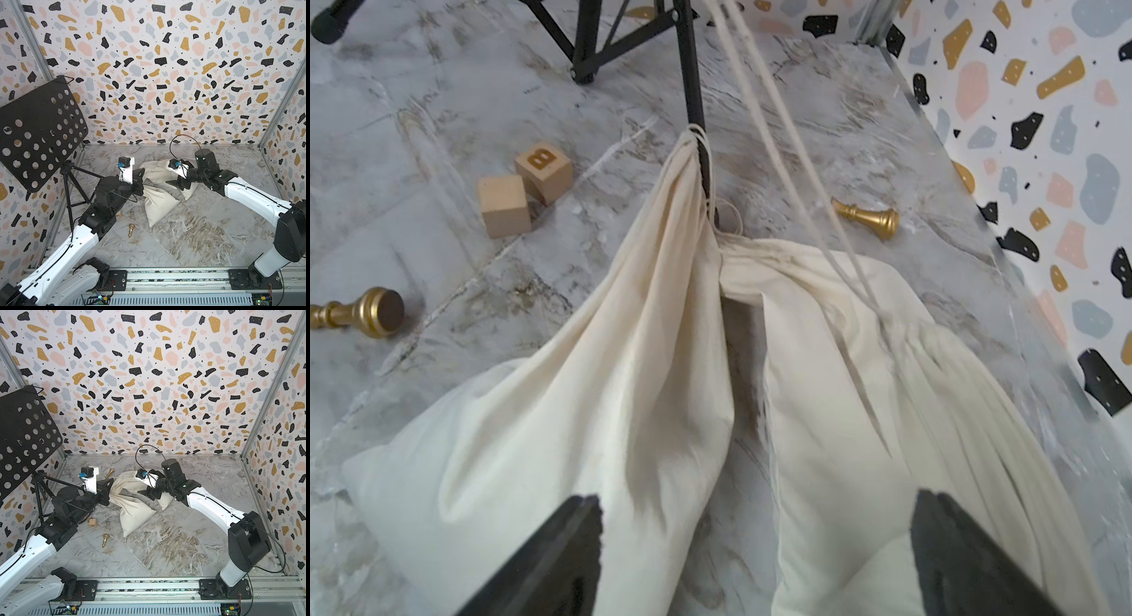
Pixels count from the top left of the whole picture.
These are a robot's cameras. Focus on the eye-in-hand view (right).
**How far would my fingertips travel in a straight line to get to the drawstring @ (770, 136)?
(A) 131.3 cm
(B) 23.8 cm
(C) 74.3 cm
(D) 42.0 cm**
(D)

